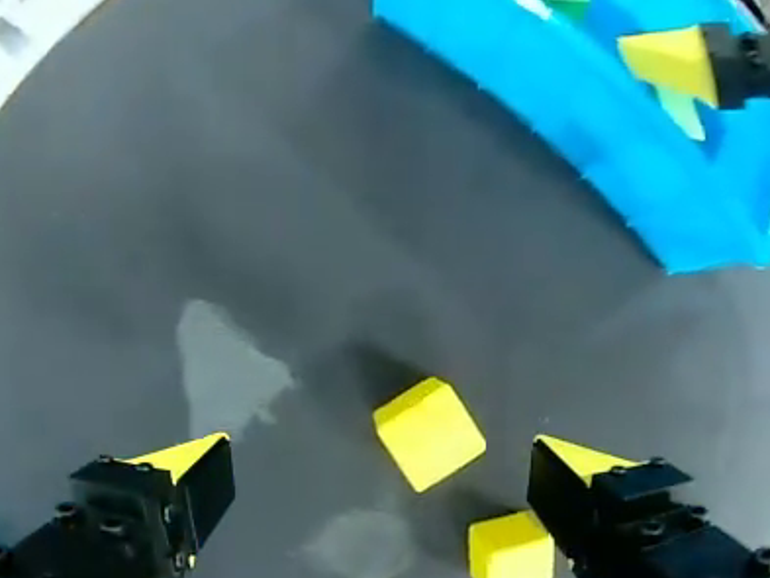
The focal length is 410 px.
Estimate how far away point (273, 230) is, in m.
0.176
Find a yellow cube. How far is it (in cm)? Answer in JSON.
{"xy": [428, 430], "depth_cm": 14.0}
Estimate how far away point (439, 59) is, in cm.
19.2
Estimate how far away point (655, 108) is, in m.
0.117
